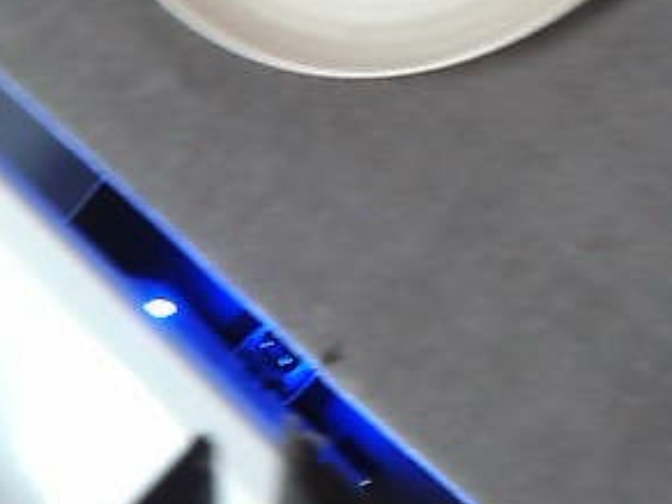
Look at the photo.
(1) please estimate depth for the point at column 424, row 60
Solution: 12.8 in
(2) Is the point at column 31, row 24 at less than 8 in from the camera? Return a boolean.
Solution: False
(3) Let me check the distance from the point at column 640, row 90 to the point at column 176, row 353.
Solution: 6.8 in
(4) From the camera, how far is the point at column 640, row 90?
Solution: 12.8 in
